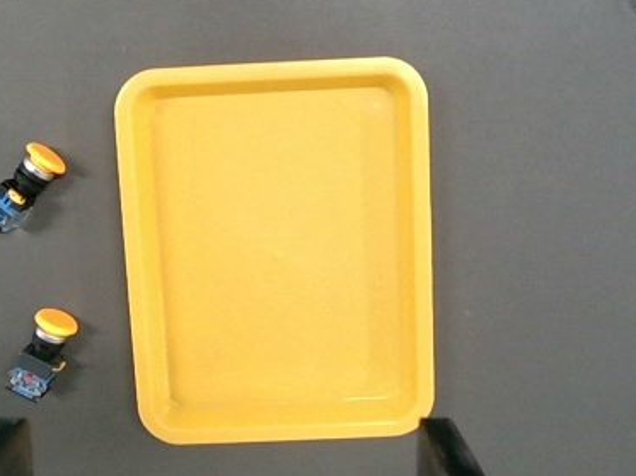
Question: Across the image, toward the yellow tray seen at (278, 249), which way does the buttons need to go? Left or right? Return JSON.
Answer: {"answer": "right"}

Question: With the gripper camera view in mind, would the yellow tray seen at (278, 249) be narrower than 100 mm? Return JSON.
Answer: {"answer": false}

